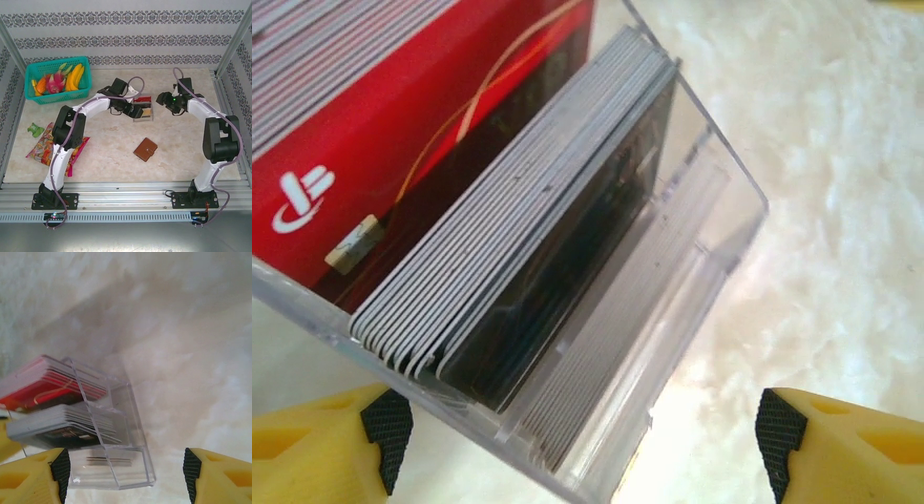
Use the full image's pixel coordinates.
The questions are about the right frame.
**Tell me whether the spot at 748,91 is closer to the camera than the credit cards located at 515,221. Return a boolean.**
False

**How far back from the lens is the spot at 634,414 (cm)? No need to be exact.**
15cm.

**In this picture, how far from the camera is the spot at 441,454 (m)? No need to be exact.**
0.12m.

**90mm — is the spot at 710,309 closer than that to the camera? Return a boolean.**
False

